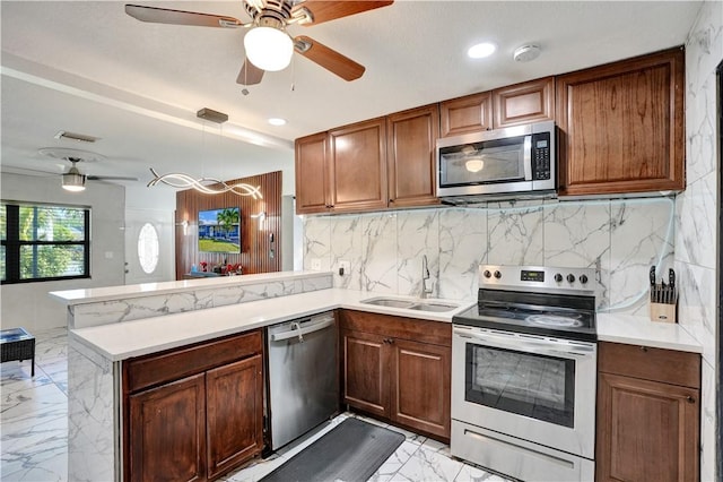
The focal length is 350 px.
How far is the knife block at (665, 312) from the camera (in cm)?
203.3
